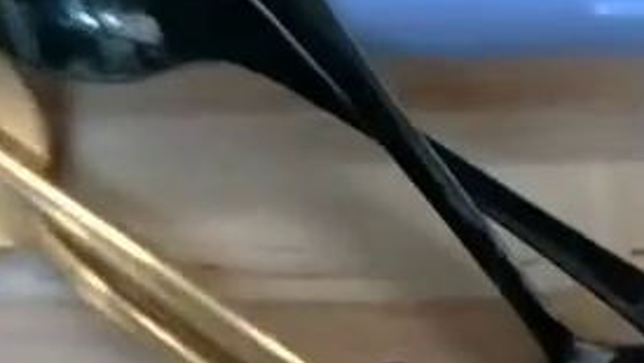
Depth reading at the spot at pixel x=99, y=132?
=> About 0.121 m from the camera.
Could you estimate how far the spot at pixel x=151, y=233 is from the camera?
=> The camera is 0.121 m from the spot at pixel x=151, y=233.
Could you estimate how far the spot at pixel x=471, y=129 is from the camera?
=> 0.110 m, roughly.
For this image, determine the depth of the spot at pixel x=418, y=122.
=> Looks like 0.112 m.
